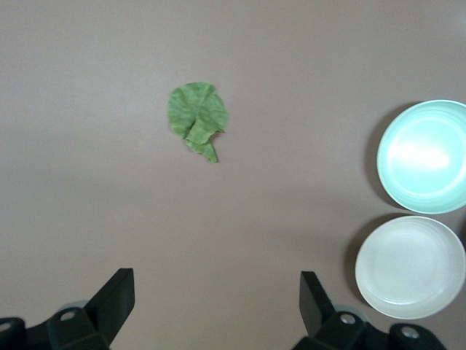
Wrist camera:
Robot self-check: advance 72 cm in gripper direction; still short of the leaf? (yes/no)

No.

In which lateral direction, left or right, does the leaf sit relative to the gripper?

left

